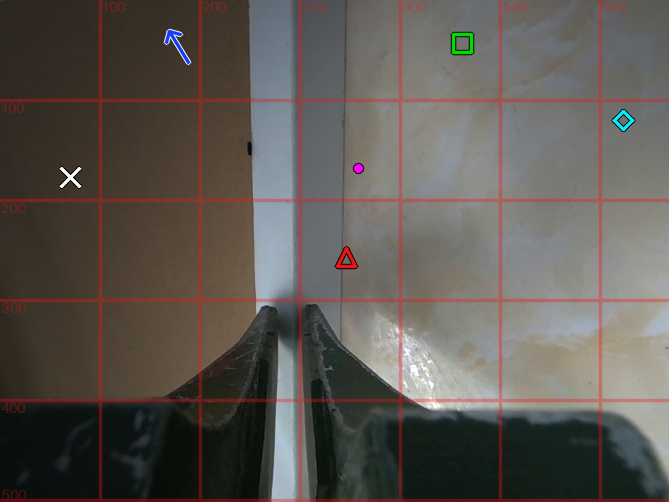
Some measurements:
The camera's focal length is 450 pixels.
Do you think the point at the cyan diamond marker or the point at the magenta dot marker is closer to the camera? the point at the cyan diamond marker
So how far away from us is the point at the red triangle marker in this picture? ~15.9 cm
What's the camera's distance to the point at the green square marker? ~12.4 cm
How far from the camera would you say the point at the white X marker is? ~23.1 cm
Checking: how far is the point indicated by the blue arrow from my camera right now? ~17.9 cm
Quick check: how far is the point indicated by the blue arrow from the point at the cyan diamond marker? ~16.2 cm
